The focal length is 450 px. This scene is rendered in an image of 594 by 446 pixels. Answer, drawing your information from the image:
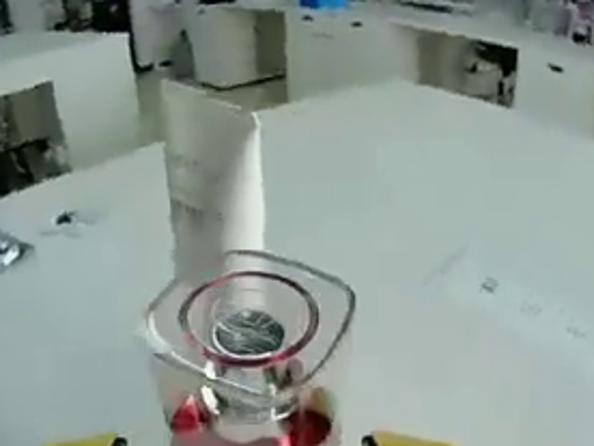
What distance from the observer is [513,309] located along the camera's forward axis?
33.1cm

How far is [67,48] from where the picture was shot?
1.65 meters

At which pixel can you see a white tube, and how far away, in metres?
[209,182], 0.153 metres

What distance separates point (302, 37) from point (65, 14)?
345.0cm

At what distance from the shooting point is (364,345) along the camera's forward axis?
0.30 meters

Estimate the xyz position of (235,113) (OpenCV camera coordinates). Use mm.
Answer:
(-18, -33, 135)

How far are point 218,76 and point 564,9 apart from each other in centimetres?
326.6

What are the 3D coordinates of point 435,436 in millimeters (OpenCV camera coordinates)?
(84, 122, 236)

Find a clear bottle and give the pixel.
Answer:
(248,406)

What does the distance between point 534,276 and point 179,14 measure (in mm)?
4213

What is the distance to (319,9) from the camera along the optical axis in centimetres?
277.5

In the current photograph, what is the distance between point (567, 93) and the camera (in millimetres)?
1764

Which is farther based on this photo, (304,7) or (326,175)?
(304,7)

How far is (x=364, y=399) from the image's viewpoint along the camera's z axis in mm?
261

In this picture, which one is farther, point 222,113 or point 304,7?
point 304,7

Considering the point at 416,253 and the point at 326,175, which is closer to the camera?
the point at 416,253

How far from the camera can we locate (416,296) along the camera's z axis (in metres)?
0.34

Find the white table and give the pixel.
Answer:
(586, 294)

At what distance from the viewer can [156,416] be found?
243mm

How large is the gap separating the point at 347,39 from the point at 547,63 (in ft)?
4.03
